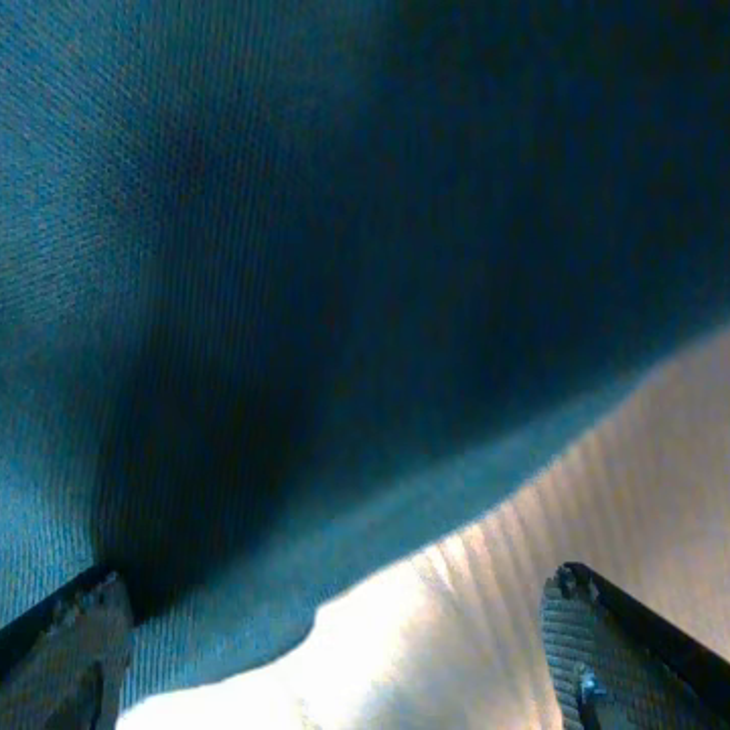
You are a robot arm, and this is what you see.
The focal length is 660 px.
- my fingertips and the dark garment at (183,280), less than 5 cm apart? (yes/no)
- No
